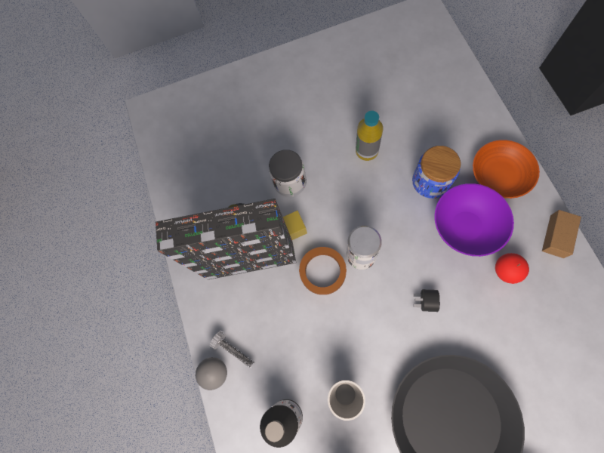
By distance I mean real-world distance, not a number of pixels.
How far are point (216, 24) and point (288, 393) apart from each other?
6.084ft

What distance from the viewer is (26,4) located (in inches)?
86.67

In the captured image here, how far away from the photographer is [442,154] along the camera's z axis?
0.864 m

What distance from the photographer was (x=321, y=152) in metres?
1.002

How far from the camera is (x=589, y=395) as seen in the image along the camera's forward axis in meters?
0.801

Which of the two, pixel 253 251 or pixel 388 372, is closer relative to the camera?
pixel 253 251

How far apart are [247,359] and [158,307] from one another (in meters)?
0.933

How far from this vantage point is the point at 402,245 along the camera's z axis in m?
0.918

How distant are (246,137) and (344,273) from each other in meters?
0.424

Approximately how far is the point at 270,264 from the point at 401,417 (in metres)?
0.401

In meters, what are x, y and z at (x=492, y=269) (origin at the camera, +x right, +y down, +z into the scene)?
(0.409, 0.093, 0.886)

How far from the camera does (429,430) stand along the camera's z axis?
0.802 metres

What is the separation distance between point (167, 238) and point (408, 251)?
1.688ft

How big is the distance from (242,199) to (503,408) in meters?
0.696

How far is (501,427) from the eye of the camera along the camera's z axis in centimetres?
79.2

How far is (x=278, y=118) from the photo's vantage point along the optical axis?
1.040 meters

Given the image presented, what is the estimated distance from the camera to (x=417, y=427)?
80.6 centimetres

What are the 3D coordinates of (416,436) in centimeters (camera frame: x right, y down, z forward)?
(22.2, 40.7, 80.2)

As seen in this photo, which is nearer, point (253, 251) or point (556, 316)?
point (253, 251)

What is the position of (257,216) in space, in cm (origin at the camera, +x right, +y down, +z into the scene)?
(-7.2, -1.7, 67.3)
